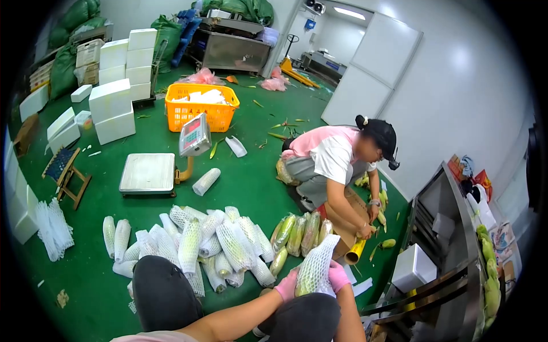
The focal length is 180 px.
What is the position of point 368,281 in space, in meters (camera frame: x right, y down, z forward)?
(0.618, 0.729, 0.862)

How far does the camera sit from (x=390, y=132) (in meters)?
0.716

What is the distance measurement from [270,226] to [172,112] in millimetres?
1086

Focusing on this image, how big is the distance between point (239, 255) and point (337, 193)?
0.517 m

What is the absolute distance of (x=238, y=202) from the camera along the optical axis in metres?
1.015

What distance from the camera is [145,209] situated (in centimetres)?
75.8

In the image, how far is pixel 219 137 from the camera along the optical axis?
4.615ft

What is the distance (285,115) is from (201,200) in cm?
168.2

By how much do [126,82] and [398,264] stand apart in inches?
88.12

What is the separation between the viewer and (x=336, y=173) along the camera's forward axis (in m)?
0.811

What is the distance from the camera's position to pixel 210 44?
2.017 m

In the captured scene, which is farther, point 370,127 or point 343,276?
point 370,127

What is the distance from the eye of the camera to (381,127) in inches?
30.07

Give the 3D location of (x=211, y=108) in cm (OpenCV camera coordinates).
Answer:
(-48.1, -48.0, 122.3)

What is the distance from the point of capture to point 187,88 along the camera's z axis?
1.357 m

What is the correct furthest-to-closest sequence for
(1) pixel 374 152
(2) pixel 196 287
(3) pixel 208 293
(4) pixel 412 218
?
(4) pixel 412 218 → (1) pixel 374 152 → (3) pixel 208 293 → (2) pixel 196 287

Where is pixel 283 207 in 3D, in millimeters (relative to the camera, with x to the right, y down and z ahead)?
(61, 237, 1110)

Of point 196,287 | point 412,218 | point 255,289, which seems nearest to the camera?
point 196,287

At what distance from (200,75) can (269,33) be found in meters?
1.563

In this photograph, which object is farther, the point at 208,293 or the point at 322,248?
the point at 208,293

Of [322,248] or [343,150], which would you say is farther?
[343,150]

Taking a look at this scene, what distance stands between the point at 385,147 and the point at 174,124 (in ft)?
4.748

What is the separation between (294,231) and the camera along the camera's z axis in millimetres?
822
